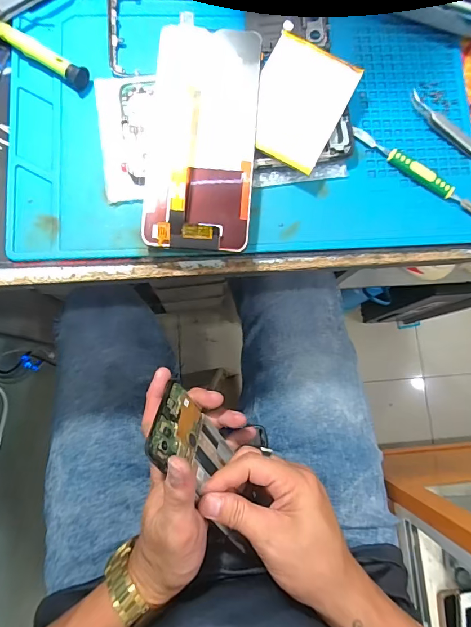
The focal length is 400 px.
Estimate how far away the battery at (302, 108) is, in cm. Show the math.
Endpoints: (323, 49), (268, 156)
Real size ≈ 8.4 cm
Size in the image = sqrt((323 - 268)^2 + (156 - 49)^2) = 120 px
Distance from the camera = focal length * real size / size in the image = 400 * 8.4 / 120 = 28.0 cm
